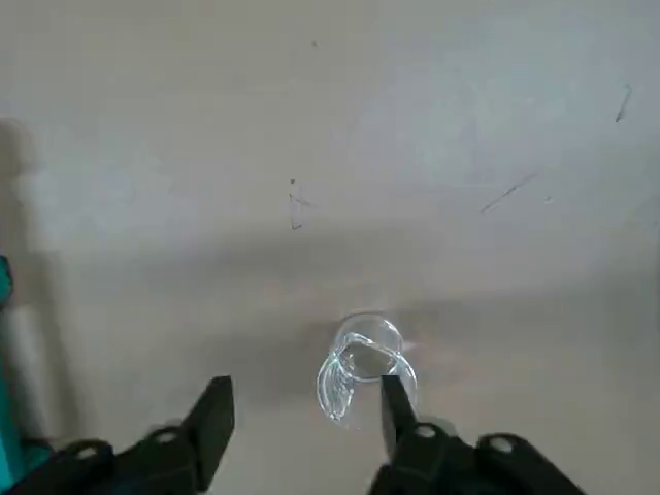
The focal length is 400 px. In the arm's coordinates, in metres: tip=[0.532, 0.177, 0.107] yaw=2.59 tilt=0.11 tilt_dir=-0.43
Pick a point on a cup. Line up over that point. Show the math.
Cup: pixel (361, 368)
Spot straight below the gripper: (335, 315)
Offset right in the picture ≈ 0.017 m
Offset up in the picture ≈ -0.034 m
Picture right, in the arm's axes = (cos(yaw), sin(yaw)) = (cos(2.59), sin(2.59)) = (-0.852, 0.524)
Picture up, in the arm's axes = (-sin(yaw), cos(yaw)) = (-0.524, -0.852)
Move = offset right × picture right + offset up × picture up = 0.017 × (-0.852, 0.524) + (-0.034) × (-0.524, -0.852) = (0.003, 0.038) m
New position = tip + move = (0.532, 0.177) + (0.003, 0.038) = (0.535, 0.215) m
Length of the move = √(0.003² + 0.038²) = 0.038 m
Lined up to begin with (within 0.02 m)? 0.038 ≥ 0.02, so no
